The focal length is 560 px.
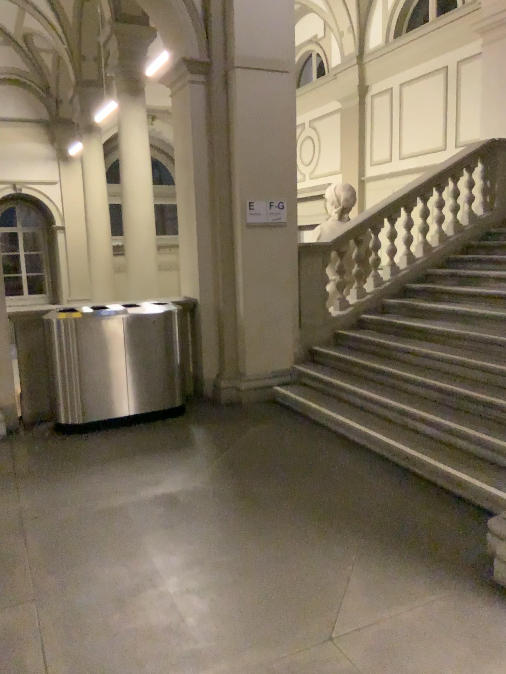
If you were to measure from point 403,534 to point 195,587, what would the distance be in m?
1.12

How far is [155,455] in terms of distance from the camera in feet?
13.6

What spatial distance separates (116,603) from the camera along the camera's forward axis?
2.44 m

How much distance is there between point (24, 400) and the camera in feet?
16.4

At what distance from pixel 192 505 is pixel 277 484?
58cm

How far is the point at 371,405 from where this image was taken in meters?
4.63

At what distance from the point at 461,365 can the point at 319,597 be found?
105 inches

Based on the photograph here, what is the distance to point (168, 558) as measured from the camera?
2775 millimetres

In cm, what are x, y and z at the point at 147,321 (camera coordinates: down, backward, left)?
(-7, -488, 90)

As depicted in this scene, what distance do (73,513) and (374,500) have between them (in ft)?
5.75

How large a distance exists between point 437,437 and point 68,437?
2.86 m

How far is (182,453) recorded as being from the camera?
418 cm

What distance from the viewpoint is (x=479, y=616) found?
2.30m

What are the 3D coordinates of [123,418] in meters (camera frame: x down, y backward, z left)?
(0.78, -4.91, 1.11)

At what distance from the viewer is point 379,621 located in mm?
2273

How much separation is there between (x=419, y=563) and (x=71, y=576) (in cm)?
164

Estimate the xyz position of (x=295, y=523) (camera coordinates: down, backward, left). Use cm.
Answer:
(106, -308, -24)

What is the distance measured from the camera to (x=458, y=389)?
4.19 metres
